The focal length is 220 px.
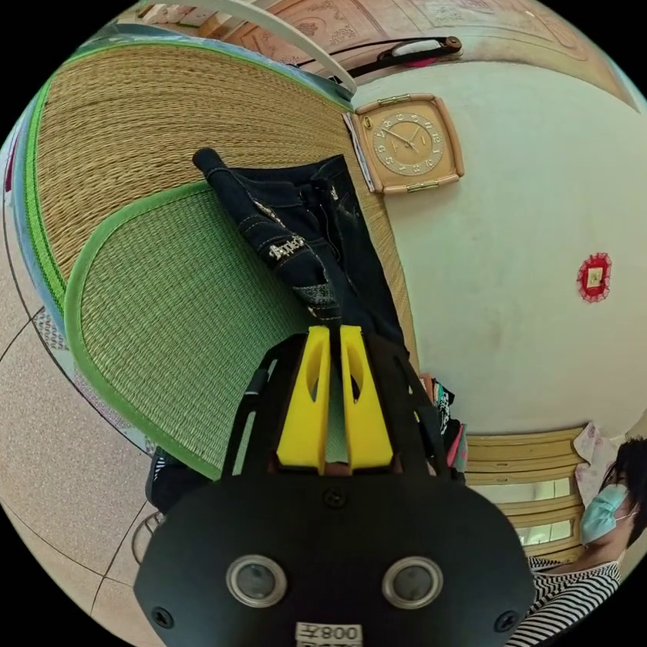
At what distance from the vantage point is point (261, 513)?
42mm

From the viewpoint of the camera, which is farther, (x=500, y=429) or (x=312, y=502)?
(x=500, y=429)

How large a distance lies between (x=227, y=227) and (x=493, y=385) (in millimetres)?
1855

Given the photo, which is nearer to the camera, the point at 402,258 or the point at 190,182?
the point at 190,182

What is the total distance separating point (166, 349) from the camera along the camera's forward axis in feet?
0.762

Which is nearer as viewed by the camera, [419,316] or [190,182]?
[190,182]

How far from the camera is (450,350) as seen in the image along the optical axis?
1332mm

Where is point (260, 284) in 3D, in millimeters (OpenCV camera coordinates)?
(-110, -68, 366)

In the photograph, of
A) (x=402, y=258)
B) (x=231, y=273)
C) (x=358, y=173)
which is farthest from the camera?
(x=402, y=258)

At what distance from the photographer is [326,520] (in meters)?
0.040

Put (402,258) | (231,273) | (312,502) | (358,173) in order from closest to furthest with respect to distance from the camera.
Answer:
1. (312,502)
2. (231,273)
3. (358,173)
4. (402,258)

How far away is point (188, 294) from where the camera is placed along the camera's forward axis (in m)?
0.264

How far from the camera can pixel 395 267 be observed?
109.0cm

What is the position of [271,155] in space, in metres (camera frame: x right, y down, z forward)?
(-0.121, -0.378, 0.400)

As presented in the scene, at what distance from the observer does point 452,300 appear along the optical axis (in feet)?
3.790

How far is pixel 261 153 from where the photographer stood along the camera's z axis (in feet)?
1.229

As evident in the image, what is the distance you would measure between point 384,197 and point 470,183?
1.501ft

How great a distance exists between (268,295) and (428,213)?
101.7cm

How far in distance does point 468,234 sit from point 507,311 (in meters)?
0.523

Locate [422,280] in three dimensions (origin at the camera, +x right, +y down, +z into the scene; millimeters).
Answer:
(580, -259, 1179)

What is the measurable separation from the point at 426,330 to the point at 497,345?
1.673 feet

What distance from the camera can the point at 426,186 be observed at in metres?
0.847

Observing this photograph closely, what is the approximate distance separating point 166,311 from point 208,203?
18.0cm
